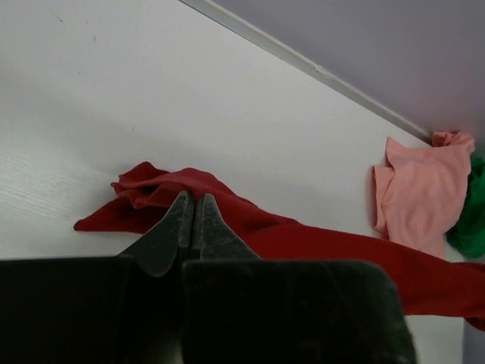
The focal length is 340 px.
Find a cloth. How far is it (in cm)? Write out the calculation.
Position in the image: (422, 182)
Opposite edges: (374, 181), (464, 197)
Apparent size = sqrt((464 - 374)^2 + (197 - 181)^2) = 91 px
True size ≈ 19.3 cm
Depth = focal length * true size / apparent size = 340 * 19.3 / 91 = 72.1 cm
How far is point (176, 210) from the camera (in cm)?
12.0
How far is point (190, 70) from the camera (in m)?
0.554
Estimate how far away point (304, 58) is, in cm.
67.9
